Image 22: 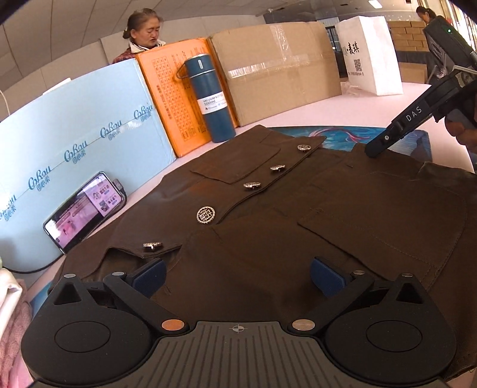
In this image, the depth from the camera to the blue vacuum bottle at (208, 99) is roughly four hundred seventy-five millimetres.
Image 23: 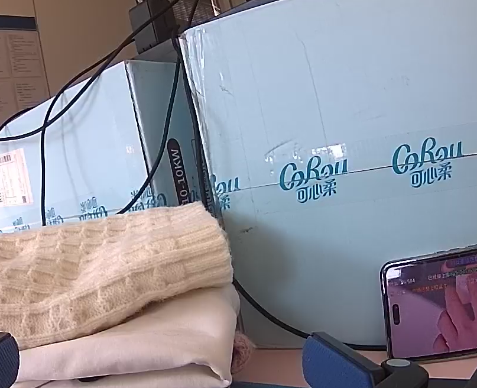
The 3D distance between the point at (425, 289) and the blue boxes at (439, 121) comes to one hundred nineteen millimetres.
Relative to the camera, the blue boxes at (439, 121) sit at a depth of two hundred ninety-two millimetres.
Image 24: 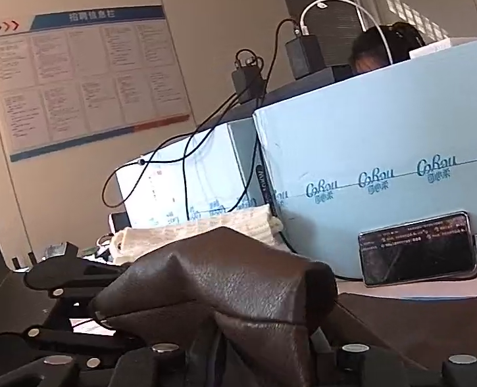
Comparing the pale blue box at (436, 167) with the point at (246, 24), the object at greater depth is the point at (246, 24).
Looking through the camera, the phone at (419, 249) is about six hundred seven millimetres away.
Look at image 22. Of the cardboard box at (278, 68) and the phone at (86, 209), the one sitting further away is the cardboard box.
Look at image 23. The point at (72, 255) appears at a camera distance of three hundred five millimetres.
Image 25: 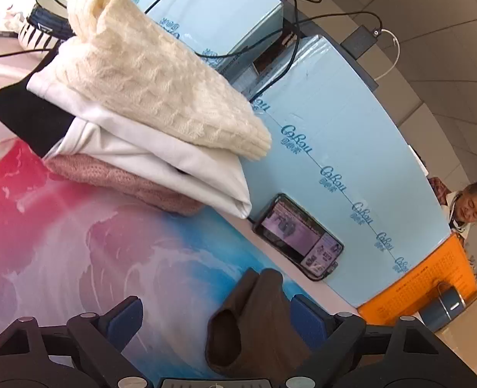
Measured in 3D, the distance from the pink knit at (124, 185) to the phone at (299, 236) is three hundred eleven millimetres.
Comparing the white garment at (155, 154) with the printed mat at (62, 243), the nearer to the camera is the printed mat.
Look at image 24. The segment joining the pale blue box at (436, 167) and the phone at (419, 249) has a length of one hundred nine millimetres.
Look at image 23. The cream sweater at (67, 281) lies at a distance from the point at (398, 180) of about two hundred forty-three millimetres.
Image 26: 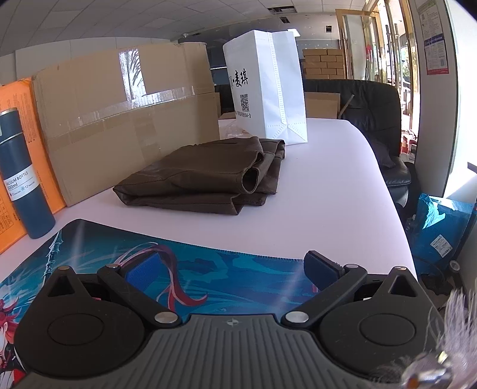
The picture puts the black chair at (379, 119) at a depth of one thousand one hundred twenty-five millimetres.
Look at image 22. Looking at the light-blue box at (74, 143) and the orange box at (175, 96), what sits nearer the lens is the light-blue box.
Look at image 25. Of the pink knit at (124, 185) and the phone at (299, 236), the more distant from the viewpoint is the phone.
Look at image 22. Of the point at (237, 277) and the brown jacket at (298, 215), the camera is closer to the point at (237, 277).
